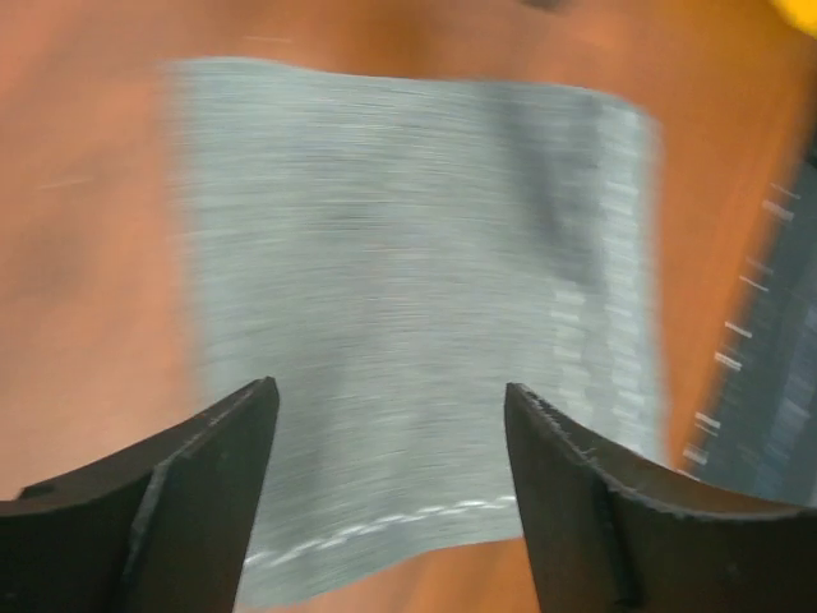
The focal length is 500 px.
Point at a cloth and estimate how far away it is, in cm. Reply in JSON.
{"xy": [410, 245], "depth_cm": 27.0}
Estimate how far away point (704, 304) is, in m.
0.325
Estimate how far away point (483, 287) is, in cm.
28.1
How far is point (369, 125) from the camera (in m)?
0.265
